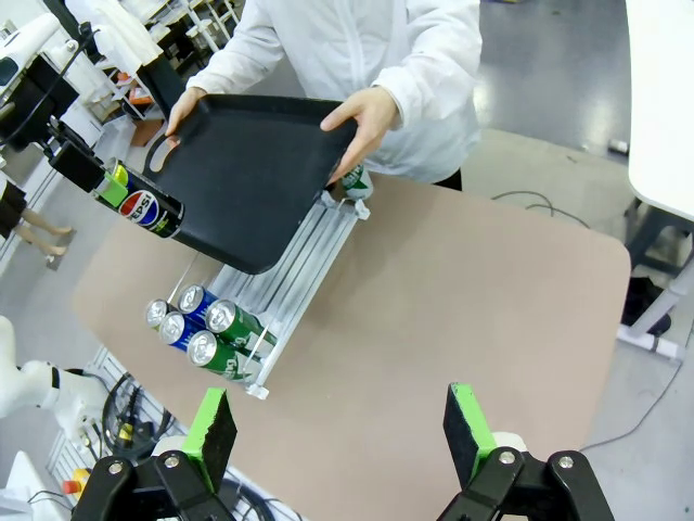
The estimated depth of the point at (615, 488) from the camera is 1.03 m.
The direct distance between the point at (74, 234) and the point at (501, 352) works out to 3.38 m.
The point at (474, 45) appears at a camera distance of 0.55 m.
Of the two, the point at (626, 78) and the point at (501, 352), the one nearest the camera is the point at (501, 352).
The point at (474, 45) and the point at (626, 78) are 2.06 m apart.
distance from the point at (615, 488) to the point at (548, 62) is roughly 2.29 m
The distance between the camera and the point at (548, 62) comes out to 1.98 m.
